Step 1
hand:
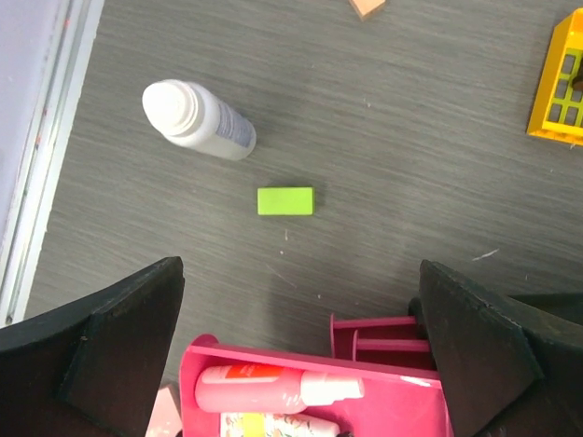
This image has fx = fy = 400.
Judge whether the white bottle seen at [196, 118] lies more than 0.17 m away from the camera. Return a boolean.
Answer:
True
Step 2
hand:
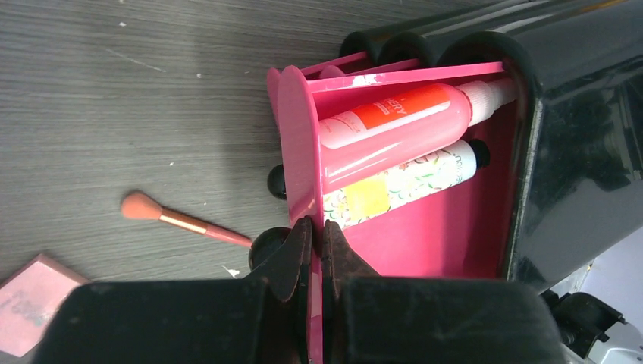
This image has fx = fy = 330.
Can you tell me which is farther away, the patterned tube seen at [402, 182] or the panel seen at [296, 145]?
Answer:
The patterned tube
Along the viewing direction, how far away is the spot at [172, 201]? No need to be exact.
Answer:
Roughly 0.27 m
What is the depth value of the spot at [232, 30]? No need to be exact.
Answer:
Roughly 0.25 m
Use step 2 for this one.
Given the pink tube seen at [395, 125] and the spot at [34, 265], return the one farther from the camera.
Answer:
The spot at [34, 265]
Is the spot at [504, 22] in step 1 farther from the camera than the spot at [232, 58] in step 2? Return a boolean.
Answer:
True
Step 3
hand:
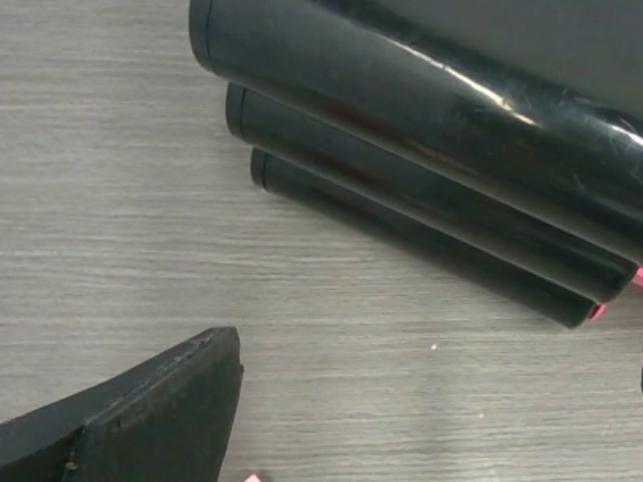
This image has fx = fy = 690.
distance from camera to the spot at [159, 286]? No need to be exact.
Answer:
Roughly 0.40 m
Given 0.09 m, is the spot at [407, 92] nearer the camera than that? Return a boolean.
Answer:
False
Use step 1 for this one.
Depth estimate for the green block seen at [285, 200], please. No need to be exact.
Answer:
Roughly 0.37 m
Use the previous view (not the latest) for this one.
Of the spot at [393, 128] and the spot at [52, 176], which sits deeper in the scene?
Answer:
The spot at [52, 176]
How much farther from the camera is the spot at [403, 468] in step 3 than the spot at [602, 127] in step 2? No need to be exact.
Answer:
0.17 m
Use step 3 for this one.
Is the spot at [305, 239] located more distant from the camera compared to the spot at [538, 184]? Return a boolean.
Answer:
True
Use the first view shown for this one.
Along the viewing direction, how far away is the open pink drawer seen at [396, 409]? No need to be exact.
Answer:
Roughly 0.26 m
